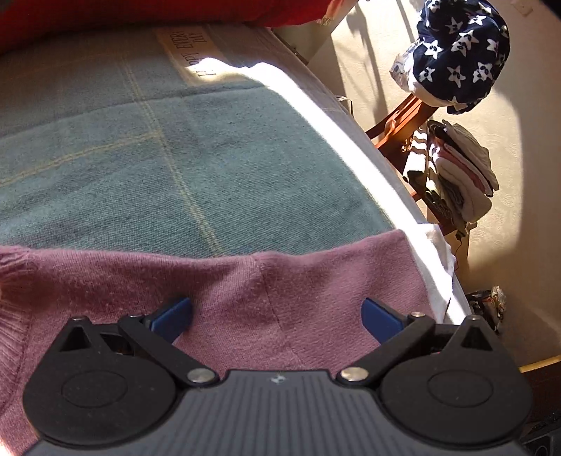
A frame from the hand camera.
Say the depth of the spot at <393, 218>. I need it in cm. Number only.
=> 29
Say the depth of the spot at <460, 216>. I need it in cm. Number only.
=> 69
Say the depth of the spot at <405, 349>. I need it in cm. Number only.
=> 7
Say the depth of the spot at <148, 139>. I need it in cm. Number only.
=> 18
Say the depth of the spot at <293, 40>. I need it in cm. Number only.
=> 139
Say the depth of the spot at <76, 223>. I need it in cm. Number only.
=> 13
